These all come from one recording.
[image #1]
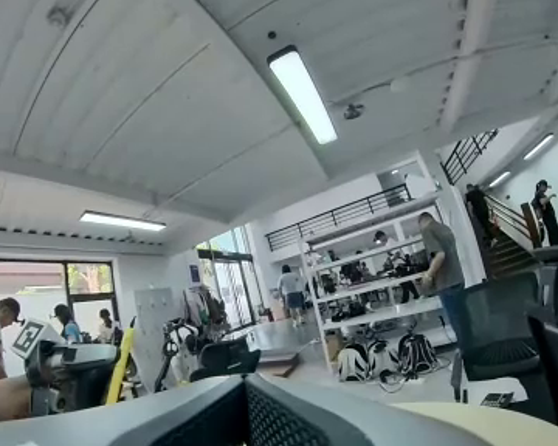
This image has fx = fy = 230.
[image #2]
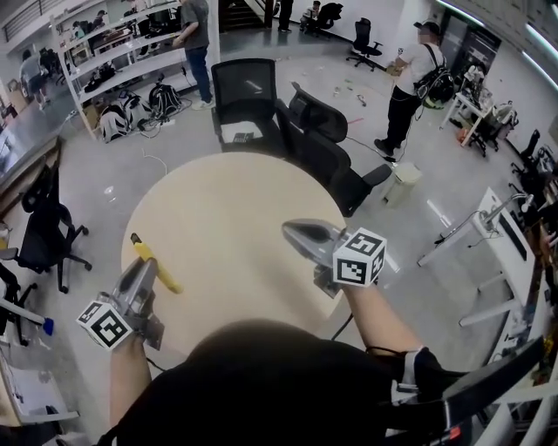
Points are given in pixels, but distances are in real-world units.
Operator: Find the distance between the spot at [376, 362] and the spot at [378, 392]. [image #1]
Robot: 0.39 m
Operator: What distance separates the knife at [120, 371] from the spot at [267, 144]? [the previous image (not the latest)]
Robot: 2.78 m
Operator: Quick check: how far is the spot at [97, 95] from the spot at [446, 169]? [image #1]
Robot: 9.39 m
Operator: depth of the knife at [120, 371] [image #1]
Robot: 0.23 m
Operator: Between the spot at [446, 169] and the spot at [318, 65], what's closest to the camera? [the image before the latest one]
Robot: the spot at [318, 65]
